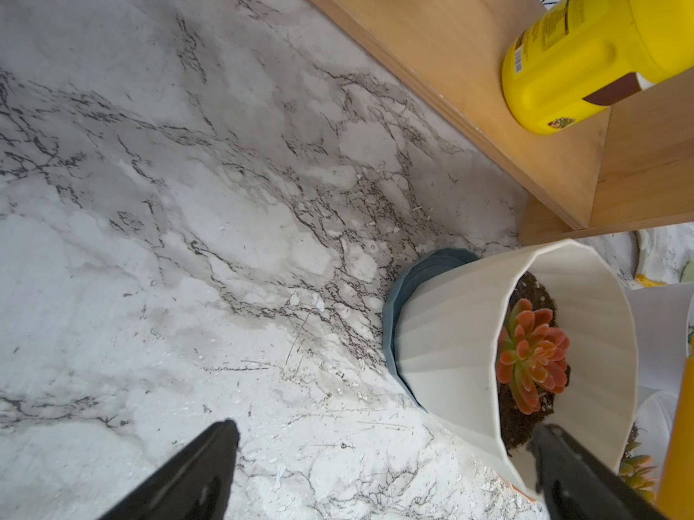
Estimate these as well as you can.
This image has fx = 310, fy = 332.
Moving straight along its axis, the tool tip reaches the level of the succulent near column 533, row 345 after 8 centimetres.
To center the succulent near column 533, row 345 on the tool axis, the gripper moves 9 centimetres right and 4 centimetres down.
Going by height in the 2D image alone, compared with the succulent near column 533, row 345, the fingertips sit lower.
